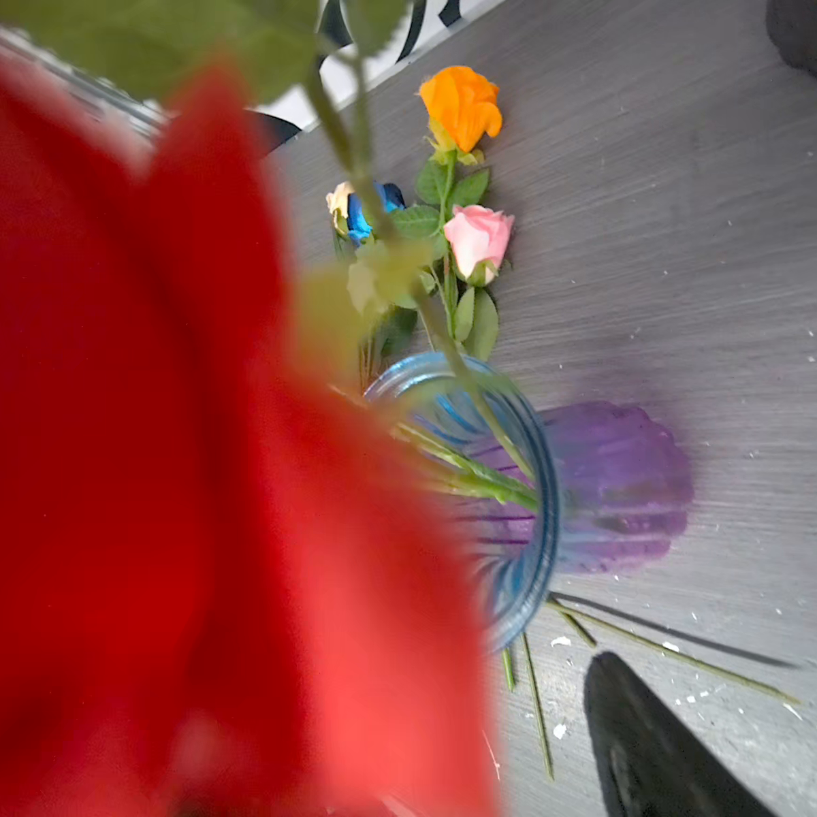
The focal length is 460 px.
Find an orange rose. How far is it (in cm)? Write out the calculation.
Position in the image: (457, 94)
Edge pixels: (429, 120), (495, 101)
Size in pixels = √((495 - 429)² + (120 - 101)²) = 69 px
Actual size ≈ 5.9 cm
Depth = focal length · actual size / size in pixels = 460 · 5.9 / 69 = 39.3 cm
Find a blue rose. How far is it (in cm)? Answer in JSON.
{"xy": [353, 225], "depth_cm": 46.9}
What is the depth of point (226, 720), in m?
0.078
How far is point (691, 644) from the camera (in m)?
0.293
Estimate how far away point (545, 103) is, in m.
0.393
